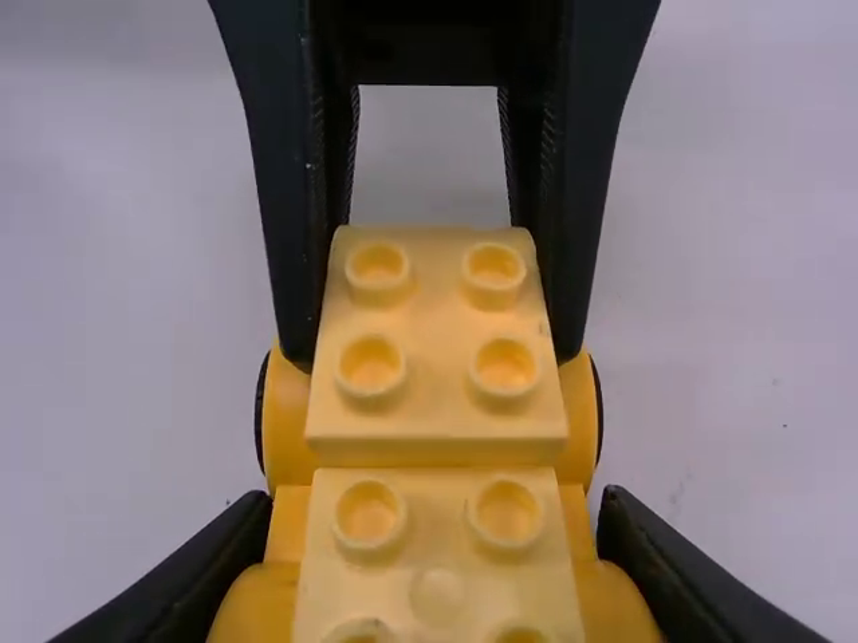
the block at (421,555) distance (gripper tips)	3.5 centimeters
